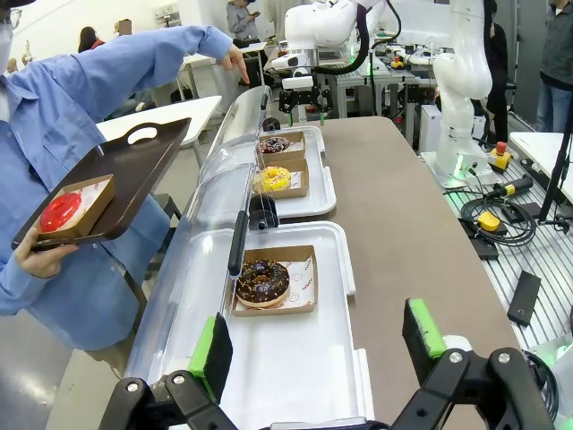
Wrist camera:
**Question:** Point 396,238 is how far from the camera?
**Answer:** That's 59.7 cm.

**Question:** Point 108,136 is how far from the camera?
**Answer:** That's 137.3 cm.

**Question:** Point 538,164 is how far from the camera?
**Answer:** That's 88.0 cm.

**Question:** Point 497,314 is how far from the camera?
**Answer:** That's 42.8 cm.

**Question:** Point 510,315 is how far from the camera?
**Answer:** That's 55.4 cm.

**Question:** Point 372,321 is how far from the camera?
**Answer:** That's 46.5 cm.

